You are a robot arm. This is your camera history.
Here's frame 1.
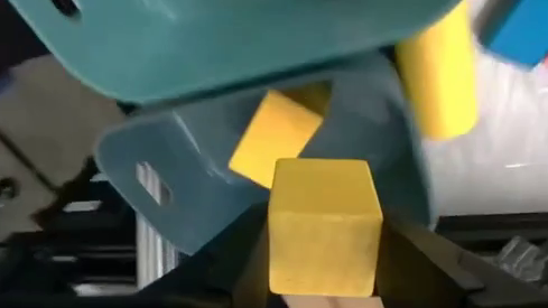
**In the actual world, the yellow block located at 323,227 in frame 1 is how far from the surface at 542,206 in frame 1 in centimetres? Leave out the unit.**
19.1

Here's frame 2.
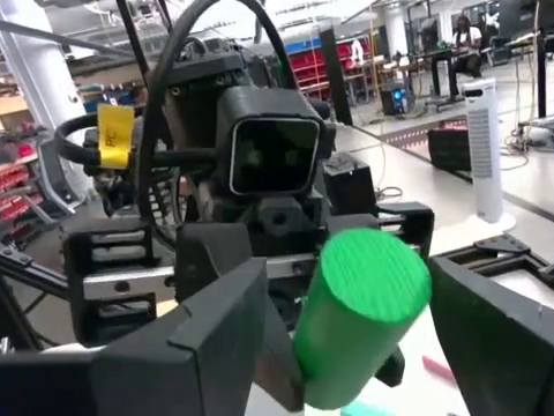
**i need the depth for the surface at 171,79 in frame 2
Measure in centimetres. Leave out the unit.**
21.8

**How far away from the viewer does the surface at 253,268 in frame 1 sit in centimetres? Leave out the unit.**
7.6

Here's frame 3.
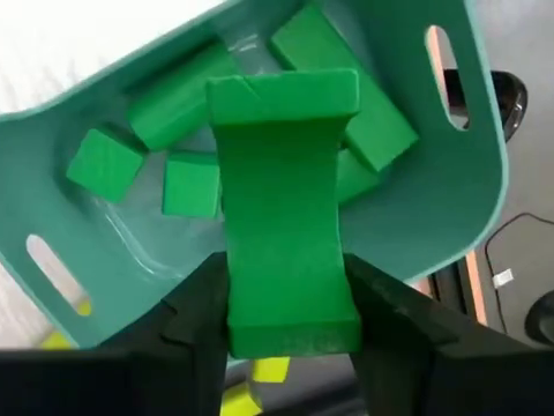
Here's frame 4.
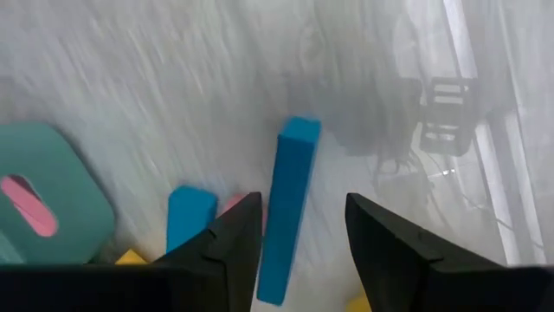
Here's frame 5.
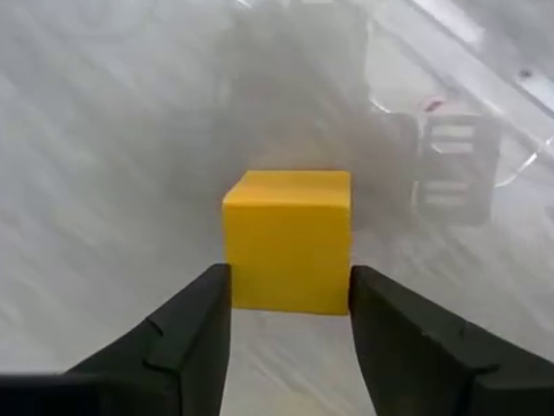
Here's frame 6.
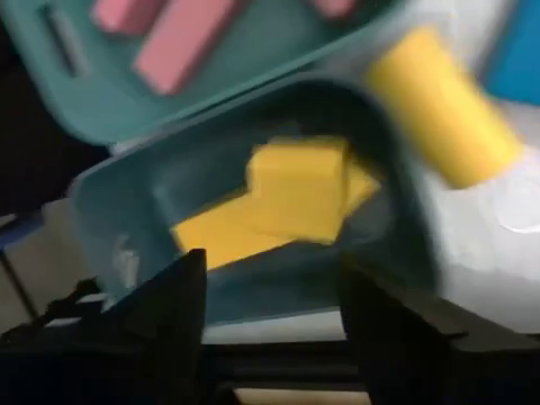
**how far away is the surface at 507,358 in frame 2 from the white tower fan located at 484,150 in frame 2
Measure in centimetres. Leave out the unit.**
255.2

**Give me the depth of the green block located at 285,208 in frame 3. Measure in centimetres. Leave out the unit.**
9.0

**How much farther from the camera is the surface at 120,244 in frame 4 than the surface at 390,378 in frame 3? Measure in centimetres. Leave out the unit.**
13.1

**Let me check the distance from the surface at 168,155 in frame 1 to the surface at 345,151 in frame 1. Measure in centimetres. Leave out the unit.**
10.3

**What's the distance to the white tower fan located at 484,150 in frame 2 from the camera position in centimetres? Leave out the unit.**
224.8

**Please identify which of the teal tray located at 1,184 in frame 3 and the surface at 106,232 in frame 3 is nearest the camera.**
teal tray located at 1,184 in frame 3

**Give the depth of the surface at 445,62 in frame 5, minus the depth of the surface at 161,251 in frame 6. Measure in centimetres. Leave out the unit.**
-8.8

